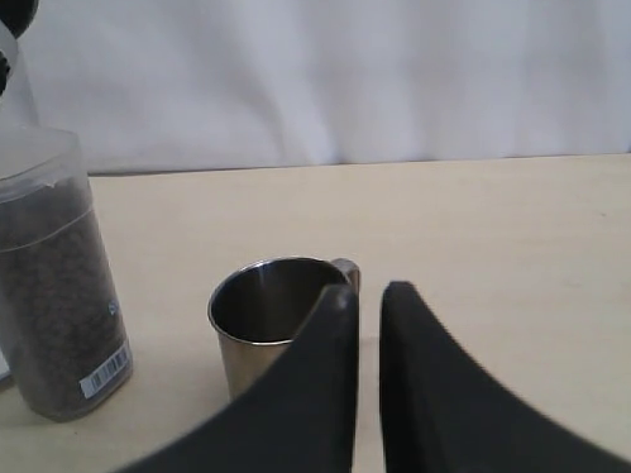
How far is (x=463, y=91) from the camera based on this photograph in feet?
2.035

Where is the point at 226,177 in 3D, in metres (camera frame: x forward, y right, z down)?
(0.718, -0.101, -0.068)

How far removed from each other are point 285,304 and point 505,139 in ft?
1.165

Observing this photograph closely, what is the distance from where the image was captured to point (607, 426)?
0.354 metres

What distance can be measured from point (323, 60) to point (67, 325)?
0.366m

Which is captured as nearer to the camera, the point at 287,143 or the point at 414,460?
the point at 414,460

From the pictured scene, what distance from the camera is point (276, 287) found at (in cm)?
40.3

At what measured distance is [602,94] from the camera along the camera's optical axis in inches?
23.55

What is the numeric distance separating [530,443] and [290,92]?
2.022 ft

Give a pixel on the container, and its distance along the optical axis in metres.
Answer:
(33,178), 0.350 metres

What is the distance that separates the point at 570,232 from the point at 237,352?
330 millimetres

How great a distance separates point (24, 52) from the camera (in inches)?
26.74

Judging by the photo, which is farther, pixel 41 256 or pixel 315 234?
pixel 315 234

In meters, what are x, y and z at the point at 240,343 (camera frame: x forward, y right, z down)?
(0.337, -0.039, 0.056)

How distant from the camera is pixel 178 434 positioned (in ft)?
1.311

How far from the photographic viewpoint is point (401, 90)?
0.631 metres

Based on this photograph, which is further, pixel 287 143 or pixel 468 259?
pixel 287 143

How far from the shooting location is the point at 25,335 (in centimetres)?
38.6
